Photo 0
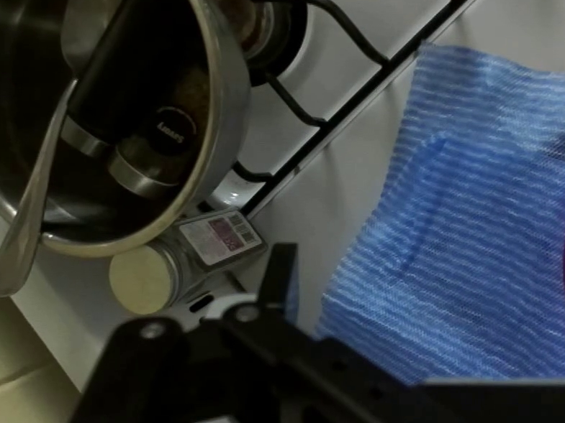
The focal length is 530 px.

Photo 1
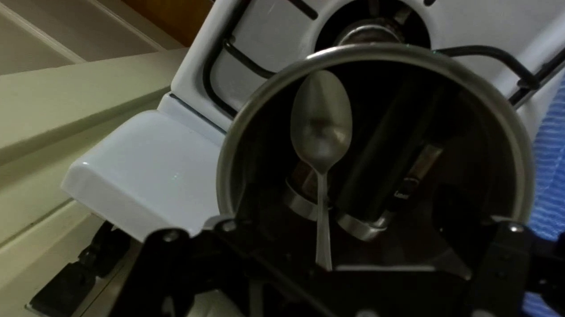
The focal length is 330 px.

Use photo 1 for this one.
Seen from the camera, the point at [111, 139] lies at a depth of 255 mm.
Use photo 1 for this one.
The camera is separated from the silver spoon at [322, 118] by 206 mm.
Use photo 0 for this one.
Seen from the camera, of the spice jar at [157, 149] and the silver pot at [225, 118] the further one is the spice jar.
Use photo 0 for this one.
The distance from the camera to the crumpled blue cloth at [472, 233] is 300 mm.
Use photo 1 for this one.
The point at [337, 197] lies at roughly 209 mm from the camera.
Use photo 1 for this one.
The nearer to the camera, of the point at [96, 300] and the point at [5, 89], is the point at [96, 300].
